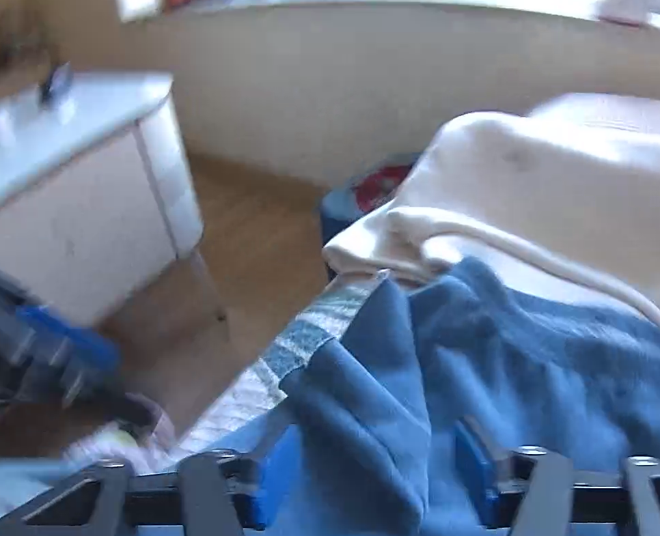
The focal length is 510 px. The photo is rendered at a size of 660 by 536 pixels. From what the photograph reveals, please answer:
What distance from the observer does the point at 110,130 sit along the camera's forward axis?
24.09 inches

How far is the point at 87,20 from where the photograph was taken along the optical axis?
1498mm

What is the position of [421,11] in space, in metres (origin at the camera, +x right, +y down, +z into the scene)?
(0.140, -0.421, 0.748)

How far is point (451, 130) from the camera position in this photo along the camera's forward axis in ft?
1.315

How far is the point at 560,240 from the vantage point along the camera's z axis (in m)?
0.323

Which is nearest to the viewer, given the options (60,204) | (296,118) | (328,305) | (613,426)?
(613,426)

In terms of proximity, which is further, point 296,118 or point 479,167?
point 296,118

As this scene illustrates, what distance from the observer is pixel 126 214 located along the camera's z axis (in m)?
0.676

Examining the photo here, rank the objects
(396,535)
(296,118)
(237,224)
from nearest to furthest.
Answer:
1. (396,535)
2. (296,118)
3. (237,224)

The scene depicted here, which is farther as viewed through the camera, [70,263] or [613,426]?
[70,263]

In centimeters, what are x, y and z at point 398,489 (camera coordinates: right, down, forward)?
(2.7, 9.2, 19.6)

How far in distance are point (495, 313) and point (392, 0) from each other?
699 mm

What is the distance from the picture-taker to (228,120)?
126.0 cm

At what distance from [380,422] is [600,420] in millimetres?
109

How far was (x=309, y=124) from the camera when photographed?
107.7 centimetres

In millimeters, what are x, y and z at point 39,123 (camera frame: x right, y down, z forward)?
(-487, -247, 727)

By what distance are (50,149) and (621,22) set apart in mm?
776

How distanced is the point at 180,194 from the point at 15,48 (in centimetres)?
178.0

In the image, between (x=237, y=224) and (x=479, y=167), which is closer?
(x=479, y=167)

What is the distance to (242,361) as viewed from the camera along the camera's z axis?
859 mm

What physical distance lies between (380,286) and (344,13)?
751 mm

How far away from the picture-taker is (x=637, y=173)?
0.300 metres

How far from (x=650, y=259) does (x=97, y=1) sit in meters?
1.733
